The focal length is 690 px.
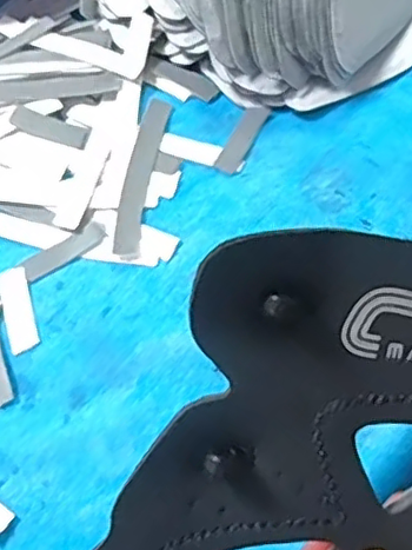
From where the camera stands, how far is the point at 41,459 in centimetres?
29.9

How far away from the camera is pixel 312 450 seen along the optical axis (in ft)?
0.551

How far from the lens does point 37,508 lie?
0.287 m

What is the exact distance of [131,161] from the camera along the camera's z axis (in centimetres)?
37.8

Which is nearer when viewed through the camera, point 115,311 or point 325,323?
point 325,323

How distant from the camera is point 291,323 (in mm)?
157

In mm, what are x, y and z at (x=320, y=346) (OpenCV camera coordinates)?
(27, 17, 160)

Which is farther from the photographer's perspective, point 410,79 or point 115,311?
point 410,79

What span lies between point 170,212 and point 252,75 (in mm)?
91

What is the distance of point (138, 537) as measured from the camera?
0.168 metres

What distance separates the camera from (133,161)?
1.238 ft

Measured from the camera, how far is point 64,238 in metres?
0.356

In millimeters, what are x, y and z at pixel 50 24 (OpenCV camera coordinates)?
(-93, -148, 423)

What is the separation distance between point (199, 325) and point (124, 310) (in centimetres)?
18.3

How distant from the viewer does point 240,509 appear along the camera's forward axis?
171mm

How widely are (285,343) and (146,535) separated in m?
0.060

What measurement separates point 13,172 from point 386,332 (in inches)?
10.57

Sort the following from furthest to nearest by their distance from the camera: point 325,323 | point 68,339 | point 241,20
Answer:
point 241,20
point 68,339
point 325,323

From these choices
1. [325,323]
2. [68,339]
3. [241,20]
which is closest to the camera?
[325,323]

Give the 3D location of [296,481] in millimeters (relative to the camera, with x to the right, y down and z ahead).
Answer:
(23, 52, 170)

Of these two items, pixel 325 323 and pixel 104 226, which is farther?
pixel 104 226

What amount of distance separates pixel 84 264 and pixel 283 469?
0.204 metres

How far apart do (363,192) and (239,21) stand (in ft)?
0.373
